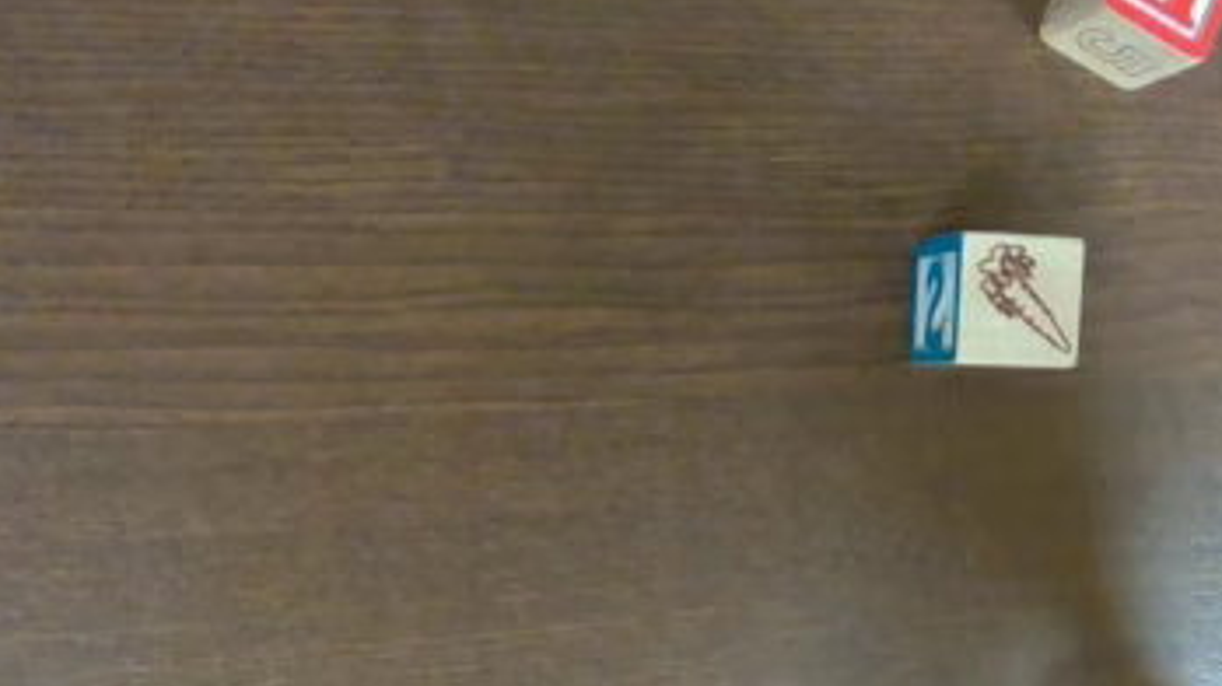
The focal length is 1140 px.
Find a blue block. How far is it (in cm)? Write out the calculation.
Position in the image: (940, 253)
Endpoints: (936, 236), (936, 362)
Span in pixels = 362 - 236 = 126 px
Physical span ≈ 2.9 cm
Distance from the camera = focal length · physical span / span in pixels = 1140 · 2.9 / 126 = 26.2 cm
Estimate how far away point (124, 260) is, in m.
0.243
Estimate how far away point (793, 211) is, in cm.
27.6
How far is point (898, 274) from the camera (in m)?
0.284
